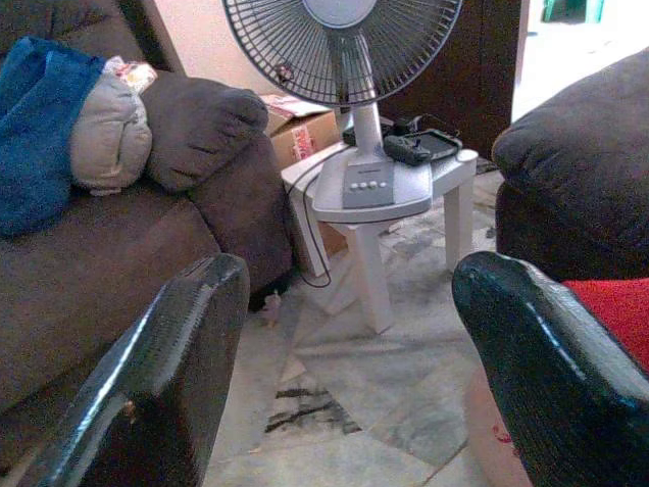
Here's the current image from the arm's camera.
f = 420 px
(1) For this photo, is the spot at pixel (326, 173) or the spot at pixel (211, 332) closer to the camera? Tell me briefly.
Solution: the spot at pixel (211, 332)
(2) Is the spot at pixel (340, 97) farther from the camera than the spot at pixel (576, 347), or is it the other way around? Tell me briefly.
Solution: the spot at pixel (340, 97)
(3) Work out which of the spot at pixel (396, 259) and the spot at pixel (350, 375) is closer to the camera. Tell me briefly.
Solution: The spot at pixel (350, 375) is the nearer one.
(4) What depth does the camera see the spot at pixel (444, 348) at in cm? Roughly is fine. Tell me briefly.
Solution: I'd say 94 cm.
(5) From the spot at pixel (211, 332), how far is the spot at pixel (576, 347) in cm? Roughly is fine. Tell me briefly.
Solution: That's roughly 6 cm.
